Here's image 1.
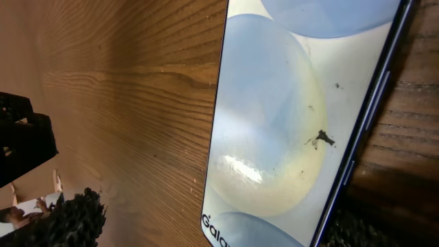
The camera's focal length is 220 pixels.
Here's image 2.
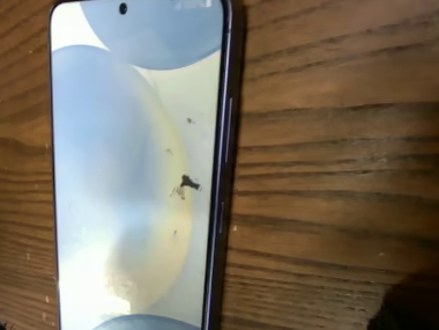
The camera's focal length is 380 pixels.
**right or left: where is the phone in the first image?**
Right.

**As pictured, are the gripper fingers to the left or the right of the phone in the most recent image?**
Right.

